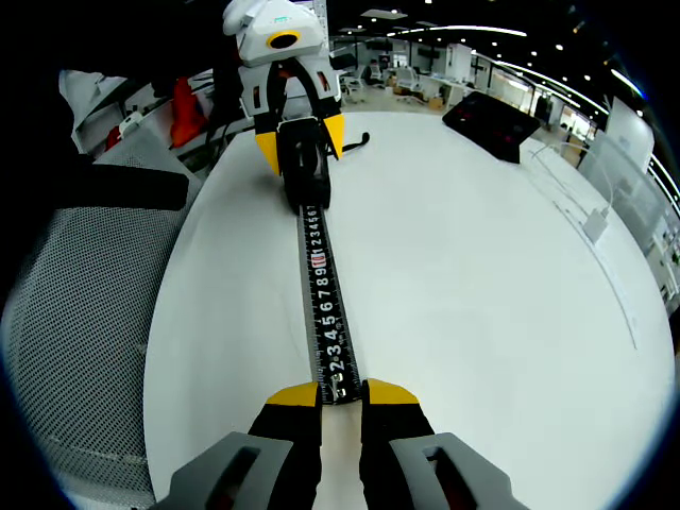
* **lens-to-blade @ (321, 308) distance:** 15.3 centimeters
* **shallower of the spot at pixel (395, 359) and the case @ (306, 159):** the spot at pixel (395, 359)
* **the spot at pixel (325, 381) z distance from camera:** 11.9 centimeters
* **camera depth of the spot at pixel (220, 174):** 31.5 centimeters
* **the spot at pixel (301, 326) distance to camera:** 15.4 centimeters
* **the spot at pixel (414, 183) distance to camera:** 25.5 centimeters
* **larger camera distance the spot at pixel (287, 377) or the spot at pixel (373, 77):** the spot at pixel (373, 77)
